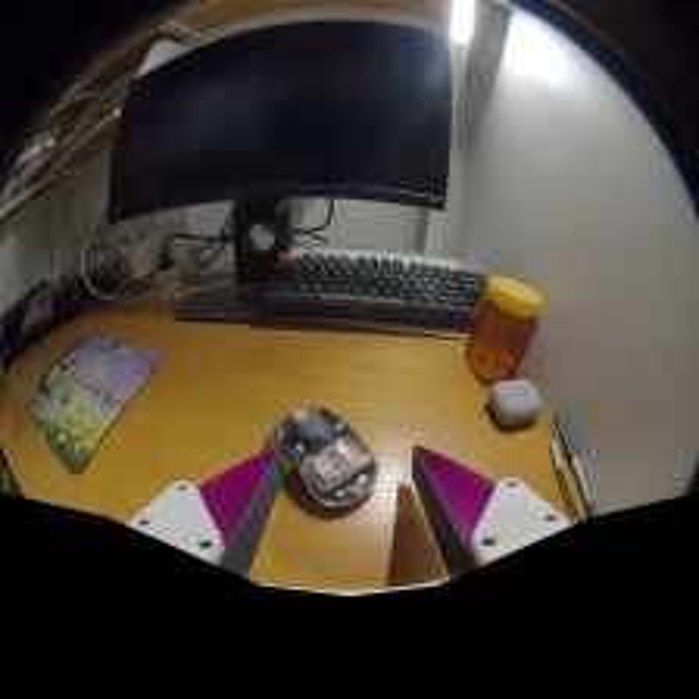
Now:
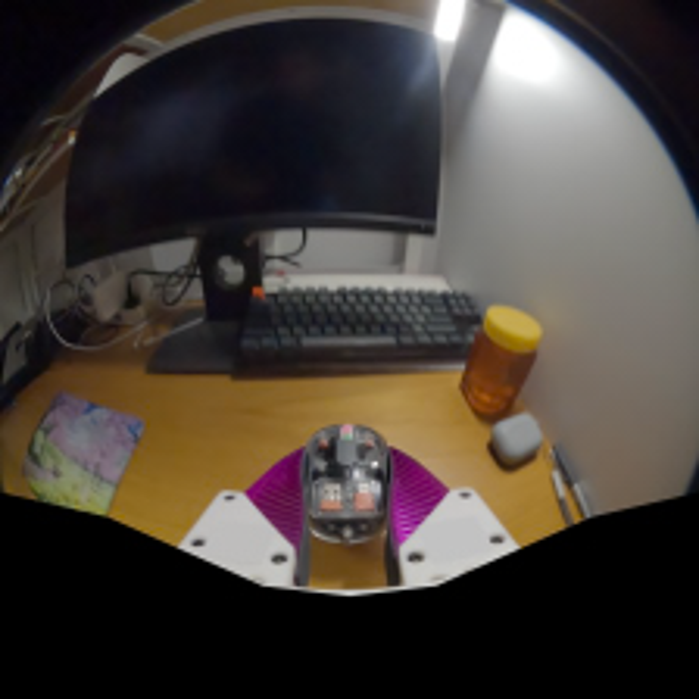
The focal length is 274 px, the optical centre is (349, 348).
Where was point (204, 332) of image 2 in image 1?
[231, 289]
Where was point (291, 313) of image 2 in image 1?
[313, 273]
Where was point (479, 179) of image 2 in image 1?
[493, 169]
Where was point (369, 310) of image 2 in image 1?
[384, 277]
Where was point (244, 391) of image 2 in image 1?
[262, 337]
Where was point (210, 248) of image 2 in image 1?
[244, 214]
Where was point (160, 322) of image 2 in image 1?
[191, 282]
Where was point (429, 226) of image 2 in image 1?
[438, 201]
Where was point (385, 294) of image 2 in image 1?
[400, 266]
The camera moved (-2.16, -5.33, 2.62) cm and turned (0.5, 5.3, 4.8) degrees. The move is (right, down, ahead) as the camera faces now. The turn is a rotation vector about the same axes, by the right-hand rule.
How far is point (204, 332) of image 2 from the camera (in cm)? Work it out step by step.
In image 1: (231, 289)
Lens distortion: too large to triangulate
Depth ≈ 40.0 cm
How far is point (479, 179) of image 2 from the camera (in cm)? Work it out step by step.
In image 1: (493, 169)
Lens distortion: too large to triangulate
Depth ≈ 36.0 cm
